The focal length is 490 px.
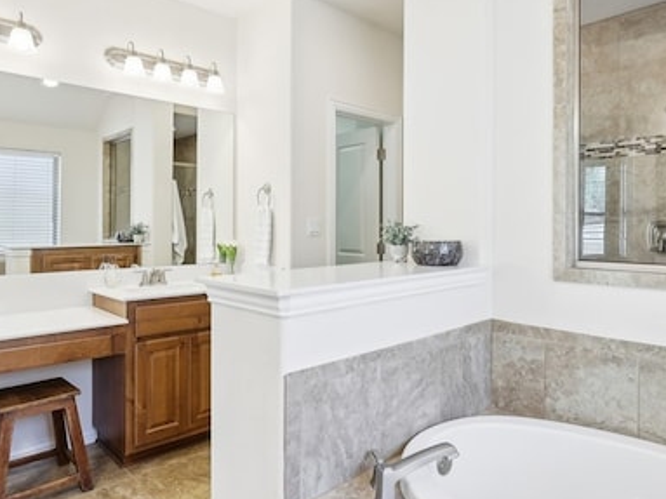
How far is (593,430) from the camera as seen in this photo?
1743 millimetres

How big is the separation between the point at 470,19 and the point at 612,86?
0.65 metres

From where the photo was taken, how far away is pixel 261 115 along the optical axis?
130 inches

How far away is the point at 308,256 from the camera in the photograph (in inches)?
129

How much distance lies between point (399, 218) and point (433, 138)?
1608 mm

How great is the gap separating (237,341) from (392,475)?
0.60 m

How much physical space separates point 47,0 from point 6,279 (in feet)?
5.06

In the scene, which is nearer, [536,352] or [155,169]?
[536,352]

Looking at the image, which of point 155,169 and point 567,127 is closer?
point 567,127

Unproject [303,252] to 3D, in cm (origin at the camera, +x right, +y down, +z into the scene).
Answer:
(-19, 1, 325)

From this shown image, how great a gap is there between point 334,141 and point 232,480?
2.30 meters

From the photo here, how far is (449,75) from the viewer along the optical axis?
2103 mm

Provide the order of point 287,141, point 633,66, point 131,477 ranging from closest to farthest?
1. point 633,66
2. point 131,477
3. point 287,141

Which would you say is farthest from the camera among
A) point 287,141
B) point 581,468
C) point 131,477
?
point 287,141

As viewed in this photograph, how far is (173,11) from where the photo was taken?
3.17m

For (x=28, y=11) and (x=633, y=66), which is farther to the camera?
(x=28, y=11)

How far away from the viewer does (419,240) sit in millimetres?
2155

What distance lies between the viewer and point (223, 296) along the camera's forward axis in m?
1.57

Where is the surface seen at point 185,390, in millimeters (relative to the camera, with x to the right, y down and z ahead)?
(-831, 787, 2840)

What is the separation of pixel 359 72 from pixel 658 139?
206 cm

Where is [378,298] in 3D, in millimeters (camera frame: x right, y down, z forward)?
(153, 157, 1636)

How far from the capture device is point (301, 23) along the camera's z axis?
307 cm

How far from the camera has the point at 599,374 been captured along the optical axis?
6.00 ft
